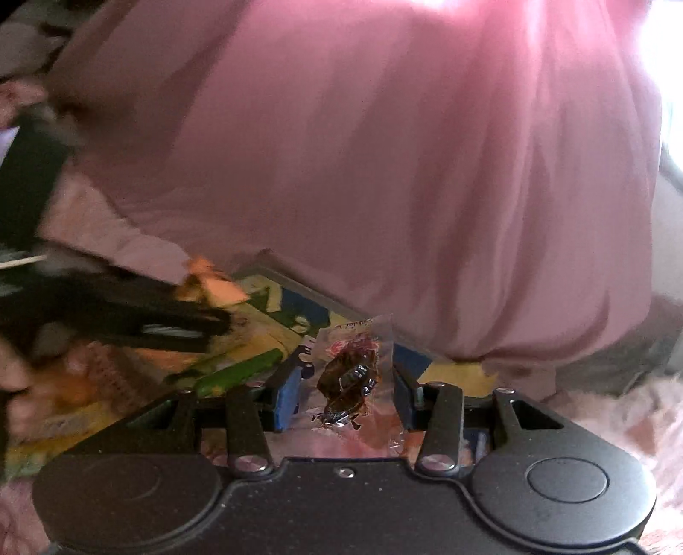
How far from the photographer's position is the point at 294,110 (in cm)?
48.8

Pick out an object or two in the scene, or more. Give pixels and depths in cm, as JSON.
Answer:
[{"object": "tray", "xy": [299, 290], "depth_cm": 44.3}, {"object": "green stick", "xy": [239, 372], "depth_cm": 24.9}, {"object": "gold packet", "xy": [214, 286], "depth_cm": 22.5}, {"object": "brown snack", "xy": [350, 376], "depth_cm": 13.5}]

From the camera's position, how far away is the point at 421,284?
45.6 centimetres

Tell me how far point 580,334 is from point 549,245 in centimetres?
13.8

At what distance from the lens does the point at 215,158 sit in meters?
0.542

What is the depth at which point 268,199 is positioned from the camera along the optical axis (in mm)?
546

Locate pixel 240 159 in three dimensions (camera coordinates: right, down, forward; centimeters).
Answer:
(-19.5, -25.1, 53.5)

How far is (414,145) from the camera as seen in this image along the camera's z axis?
45.6 centimetres

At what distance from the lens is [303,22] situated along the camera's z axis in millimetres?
409

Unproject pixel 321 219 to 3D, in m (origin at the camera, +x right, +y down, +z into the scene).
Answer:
(-0.039, -0.125, 0.520)

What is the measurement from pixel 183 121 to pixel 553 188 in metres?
0.661

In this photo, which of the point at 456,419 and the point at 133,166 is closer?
the point at 456,419

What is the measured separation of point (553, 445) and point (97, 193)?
63.6 centimetres

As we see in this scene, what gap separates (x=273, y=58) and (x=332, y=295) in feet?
1.418

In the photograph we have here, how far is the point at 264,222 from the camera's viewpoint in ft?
1.800

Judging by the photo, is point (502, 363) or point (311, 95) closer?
point (502, 363)

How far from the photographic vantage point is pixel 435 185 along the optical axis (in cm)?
43.4

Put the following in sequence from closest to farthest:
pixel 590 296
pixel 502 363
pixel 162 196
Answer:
pixel 590 296 → pixel 502 363 → pixel 162 196
